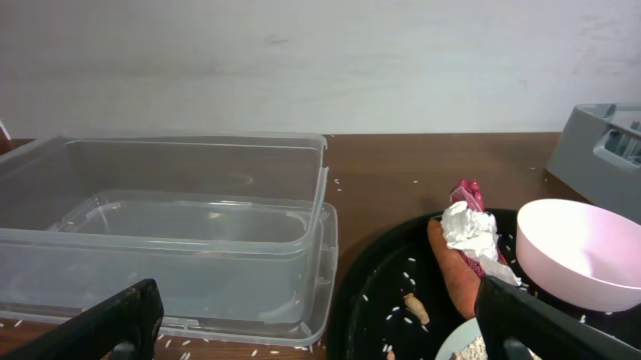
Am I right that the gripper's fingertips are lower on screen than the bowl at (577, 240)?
Yes
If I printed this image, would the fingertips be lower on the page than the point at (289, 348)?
No
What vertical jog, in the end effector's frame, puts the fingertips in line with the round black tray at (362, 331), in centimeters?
Down 15.5 cm
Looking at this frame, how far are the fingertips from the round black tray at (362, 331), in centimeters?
Approx. 19.4 cm
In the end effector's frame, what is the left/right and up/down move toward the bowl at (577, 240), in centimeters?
Right 26.8 cm / down 13.2 cm
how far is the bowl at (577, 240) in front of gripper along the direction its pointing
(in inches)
Approx. 8.1 in
